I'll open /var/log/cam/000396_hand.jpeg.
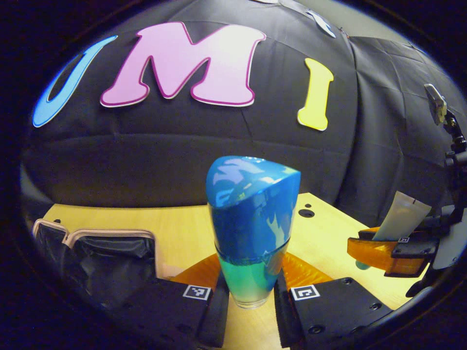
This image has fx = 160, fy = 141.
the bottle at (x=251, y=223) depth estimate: 0.052 m
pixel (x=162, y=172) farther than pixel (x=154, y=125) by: 0.068 m
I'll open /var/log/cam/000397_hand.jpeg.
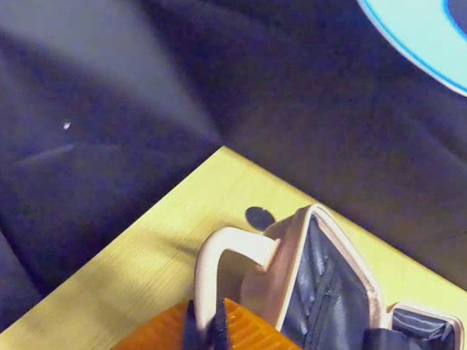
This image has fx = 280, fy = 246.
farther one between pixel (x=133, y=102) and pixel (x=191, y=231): Pixel (x=133, y=102)
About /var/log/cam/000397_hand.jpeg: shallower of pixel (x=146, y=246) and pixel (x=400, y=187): Pixel (x=146, y=246)
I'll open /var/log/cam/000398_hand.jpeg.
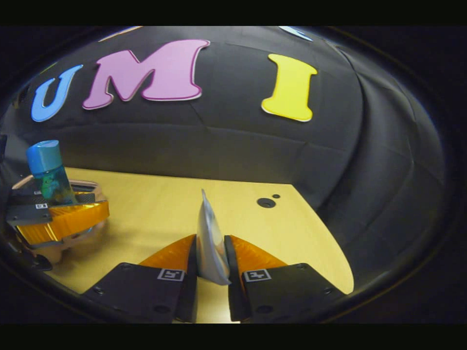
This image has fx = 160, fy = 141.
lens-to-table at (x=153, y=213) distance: 0.335 m
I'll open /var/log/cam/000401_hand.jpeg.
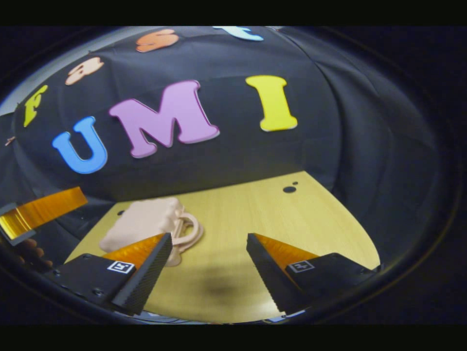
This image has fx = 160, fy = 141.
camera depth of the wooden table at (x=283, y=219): 0.502 m
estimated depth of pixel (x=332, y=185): 0.860 m
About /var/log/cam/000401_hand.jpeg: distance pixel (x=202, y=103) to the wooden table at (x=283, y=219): 0.546 m
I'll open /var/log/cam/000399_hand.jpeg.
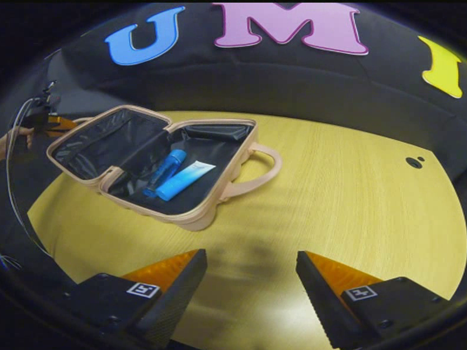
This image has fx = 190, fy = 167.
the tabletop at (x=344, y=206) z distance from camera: 0.295 m
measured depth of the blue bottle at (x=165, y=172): 0.389 m
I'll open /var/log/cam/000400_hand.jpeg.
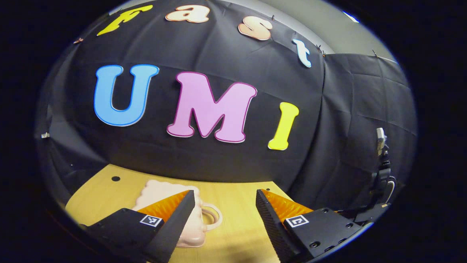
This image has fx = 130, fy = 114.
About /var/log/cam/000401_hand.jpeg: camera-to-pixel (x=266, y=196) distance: 0.643 m
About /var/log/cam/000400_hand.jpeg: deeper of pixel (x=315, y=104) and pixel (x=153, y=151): Pixel (x=315, y=104)
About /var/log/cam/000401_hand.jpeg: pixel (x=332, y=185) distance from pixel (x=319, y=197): 0.425 m
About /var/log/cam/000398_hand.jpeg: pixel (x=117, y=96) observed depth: 0.302 m
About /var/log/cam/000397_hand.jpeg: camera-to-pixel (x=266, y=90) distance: 0.437 m
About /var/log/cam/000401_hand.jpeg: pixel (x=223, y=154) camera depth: 0.626 m
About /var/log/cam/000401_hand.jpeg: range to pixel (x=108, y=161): 0.557 m
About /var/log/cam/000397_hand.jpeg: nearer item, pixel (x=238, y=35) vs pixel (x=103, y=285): Pixel (x=103, y=285)
